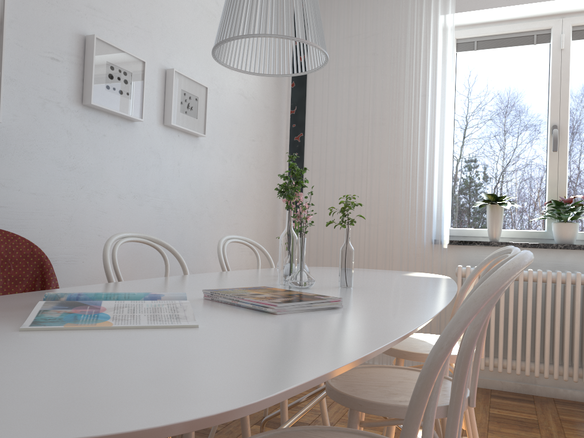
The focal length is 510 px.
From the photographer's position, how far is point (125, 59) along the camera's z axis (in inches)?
83.9

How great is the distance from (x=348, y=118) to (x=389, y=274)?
1644 mm

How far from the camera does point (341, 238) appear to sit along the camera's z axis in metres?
3.56

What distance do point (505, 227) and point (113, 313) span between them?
313 centimetres

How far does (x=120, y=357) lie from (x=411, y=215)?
2925mm

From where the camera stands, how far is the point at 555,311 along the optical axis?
2.90 metres

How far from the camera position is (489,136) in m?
3.50

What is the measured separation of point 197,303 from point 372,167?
2.54m

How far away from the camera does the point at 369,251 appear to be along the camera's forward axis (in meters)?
3.46

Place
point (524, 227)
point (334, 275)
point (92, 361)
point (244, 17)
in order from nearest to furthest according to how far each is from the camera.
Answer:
point (92, 361) → point (244, 17) → point (334, 275) → point (524, 227)

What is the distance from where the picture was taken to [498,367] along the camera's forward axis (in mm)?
3007

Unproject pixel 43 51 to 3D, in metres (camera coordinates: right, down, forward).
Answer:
(-0.89, -0.63, 1.81)

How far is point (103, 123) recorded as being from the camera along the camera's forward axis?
2.09 metres

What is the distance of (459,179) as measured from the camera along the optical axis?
357 centimetres

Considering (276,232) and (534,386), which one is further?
(276,232)

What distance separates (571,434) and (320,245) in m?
1.86

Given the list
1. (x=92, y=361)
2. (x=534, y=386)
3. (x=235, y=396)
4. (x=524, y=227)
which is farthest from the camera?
(x=524, y=227)

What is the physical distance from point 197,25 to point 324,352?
2.42m

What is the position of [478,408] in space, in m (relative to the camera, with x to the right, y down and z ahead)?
(1.04, 1.01, 2.83)

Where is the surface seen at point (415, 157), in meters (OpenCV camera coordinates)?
(0.82, -0.47, 3.37)

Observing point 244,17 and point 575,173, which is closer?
point 244,17

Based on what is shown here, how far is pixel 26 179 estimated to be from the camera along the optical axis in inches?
69.3

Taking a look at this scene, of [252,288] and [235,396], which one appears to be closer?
[235,396]
